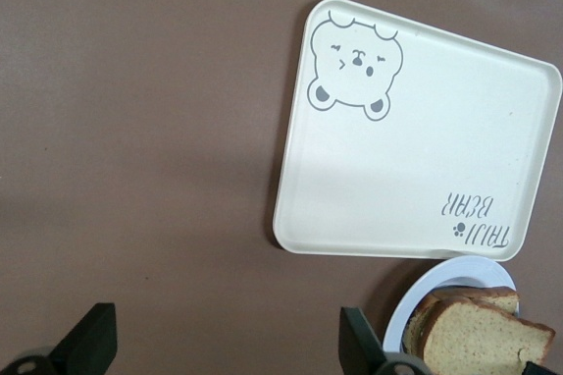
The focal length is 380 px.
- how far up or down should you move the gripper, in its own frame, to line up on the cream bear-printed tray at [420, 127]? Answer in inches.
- 4.0 inches up.
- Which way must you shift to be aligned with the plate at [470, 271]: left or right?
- Right.
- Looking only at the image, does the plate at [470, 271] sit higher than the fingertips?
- Yes.
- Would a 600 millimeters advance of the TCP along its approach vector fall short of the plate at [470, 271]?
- No.
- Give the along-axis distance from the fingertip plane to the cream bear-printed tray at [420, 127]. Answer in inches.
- 11.5 inches.
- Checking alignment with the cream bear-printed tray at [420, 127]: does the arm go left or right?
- Right.
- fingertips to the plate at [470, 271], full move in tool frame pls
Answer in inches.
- 11.1 inches right, 3.0 inches down, 11.9 inches forward.
